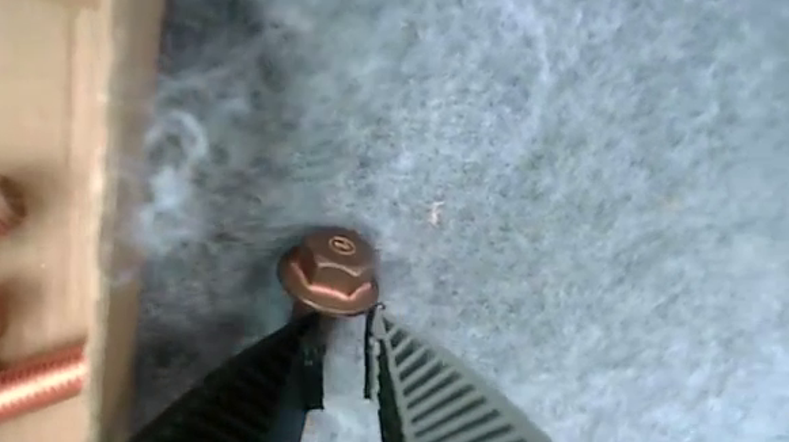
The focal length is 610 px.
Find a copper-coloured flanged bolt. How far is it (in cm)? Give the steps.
Position in the image: (326, 270)
Endpoints: (279, 271), (374, 271)
Size in the image = 374 - 279 = 95 px
True size ≈ 1.8 cm
Distance from the camera = focal length × true size / size in the image = 610 × 1.8 / 95 = 11.6 cm
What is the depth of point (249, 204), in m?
0.107
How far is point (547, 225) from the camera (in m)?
0.128
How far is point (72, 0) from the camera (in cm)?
8.6
